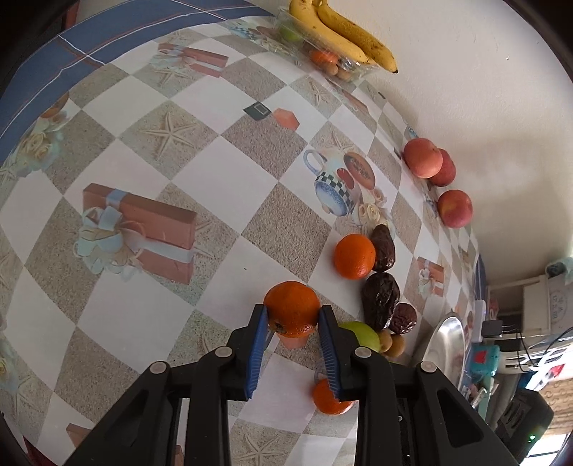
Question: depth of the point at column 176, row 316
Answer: 12.4 cm

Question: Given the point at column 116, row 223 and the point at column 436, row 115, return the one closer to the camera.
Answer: the point at column 116, row 223

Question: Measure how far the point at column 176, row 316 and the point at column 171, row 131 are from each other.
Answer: 14.1 cm

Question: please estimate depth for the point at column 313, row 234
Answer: 19.0 cm

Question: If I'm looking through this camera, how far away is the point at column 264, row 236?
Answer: 16.6 cm

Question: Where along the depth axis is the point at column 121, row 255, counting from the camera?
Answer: 11.1 cm

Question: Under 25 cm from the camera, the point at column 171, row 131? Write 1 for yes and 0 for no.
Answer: 1

